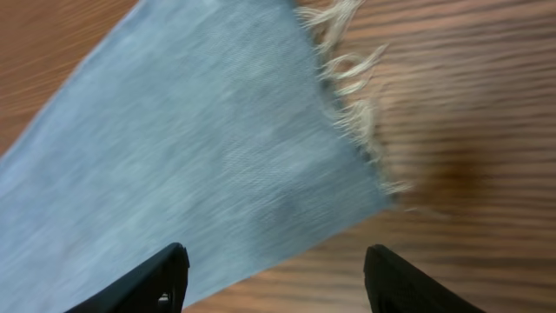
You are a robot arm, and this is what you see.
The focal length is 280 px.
Is the blue garment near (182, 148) less than 23 centimetres away from the gripper tips or not? -> yes
